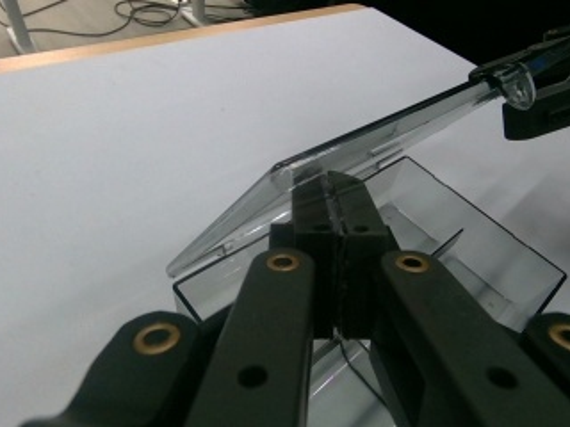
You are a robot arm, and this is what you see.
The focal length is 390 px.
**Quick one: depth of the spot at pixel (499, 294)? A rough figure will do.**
Around 25 centimeters

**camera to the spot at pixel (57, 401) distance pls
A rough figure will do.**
Around 18 centimeters

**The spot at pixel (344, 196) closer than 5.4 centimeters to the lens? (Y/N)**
N

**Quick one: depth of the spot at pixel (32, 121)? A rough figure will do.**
Around 30 centimeters

